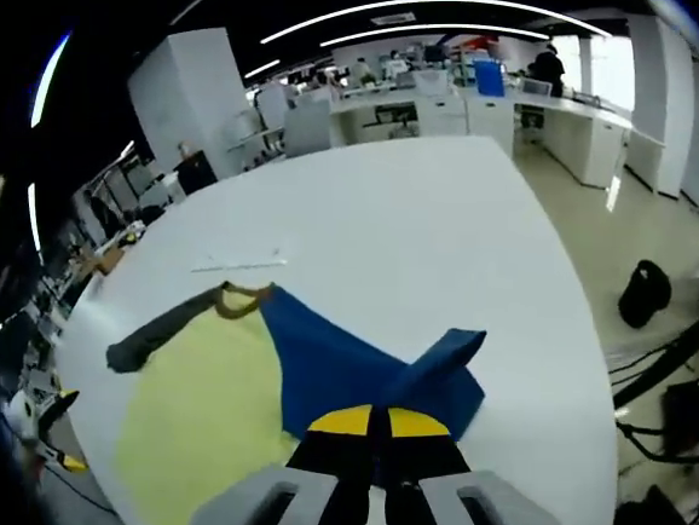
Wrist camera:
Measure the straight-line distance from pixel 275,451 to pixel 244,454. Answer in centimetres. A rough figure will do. ~4 centimetres
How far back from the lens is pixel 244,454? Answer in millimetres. ~204 millimetres
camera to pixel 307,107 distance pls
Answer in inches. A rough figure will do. ~63 inches
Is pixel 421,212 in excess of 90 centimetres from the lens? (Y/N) N
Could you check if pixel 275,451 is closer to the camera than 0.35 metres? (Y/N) Y
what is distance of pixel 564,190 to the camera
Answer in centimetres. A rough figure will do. ~165 centimetres
